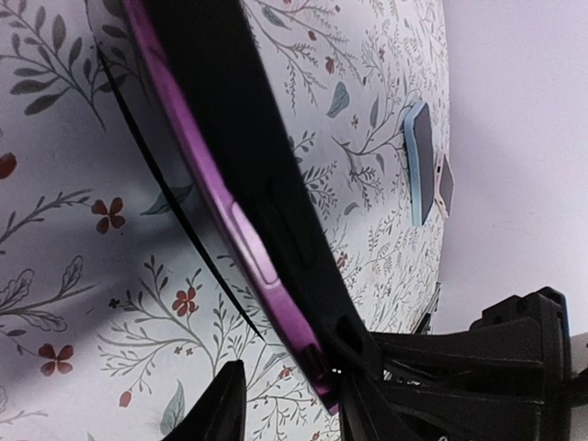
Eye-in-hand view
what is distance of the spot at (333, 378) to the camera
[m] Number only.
0.083

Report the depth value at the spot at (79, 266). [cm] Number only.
8.5

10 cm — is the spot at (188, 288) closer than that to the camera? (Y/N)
N

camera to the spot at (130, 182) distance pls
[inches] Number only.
3.8

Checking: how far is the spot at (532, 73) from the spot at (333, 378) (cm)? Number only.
66.8

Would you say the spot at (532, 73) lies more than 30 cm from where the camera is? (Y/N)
Y

